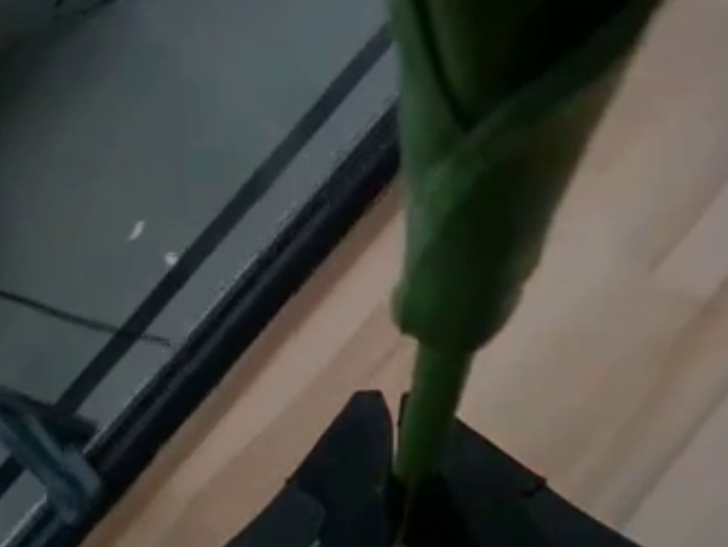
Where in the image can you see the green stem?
(430, 377)

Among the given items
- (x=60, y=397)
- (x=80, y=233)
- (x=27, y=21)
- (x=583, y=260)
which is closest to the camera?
(x=583, y=260)

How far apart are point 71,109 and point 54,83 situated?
203 millimetres

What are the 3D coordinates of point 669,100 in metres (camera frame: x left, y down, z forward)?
(-0.132, -0.075, 0.319)

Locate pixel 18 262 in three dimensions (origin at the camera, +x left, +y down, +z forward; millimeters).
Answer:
(966, -31, 1962)

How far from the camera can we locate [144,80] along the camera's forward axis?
84.18 inches

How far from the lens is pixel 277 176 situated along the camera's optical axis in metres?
1.71

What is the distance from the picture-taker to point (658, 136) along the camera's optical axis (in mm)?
313

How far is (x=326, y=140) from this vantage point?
66.67 inches

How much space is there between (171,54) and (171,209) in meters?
0.60

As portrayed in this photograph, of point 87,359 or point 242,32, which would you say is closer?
point 87,359

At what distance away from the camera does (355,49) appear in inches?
70.93

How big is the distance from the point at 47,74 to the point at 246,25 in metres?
0.82

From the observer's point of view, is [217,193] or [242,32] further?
[242,32]

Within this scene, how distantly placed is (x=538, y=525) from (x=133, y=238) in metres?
1.85

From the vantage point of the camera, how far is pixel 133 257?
177.4cm

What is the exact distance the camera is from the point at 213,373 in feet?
1.13

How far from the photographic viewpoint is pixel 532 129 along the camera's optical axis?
5.4 centimetres
